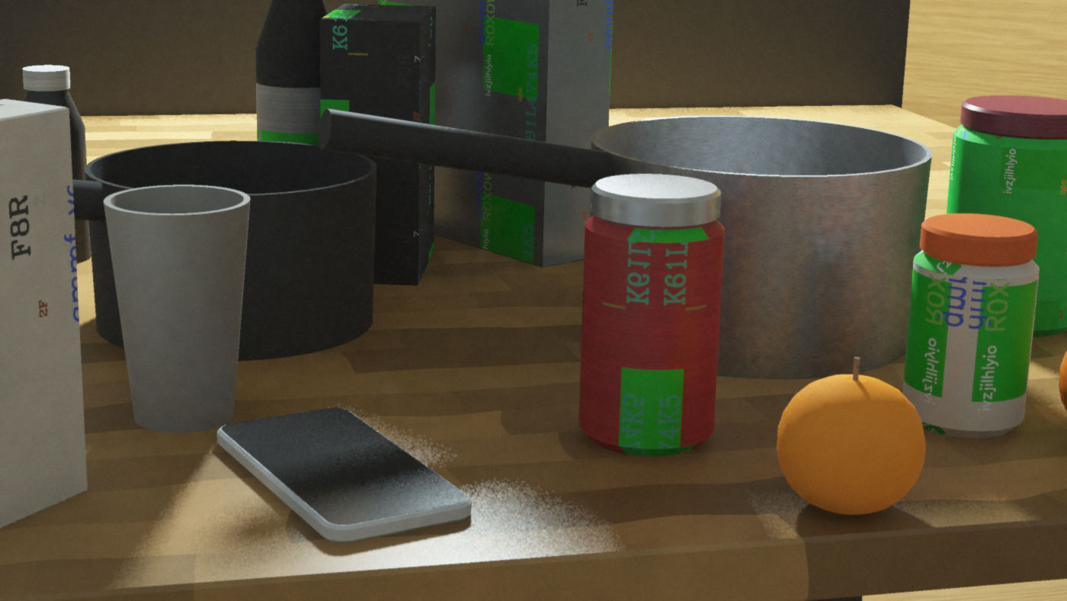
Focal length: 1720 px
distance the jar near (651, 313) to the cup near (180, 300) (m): 0.23
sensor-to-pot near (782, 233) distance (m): 0.93
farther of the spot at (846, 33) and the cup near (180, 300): spot at (846, 33)
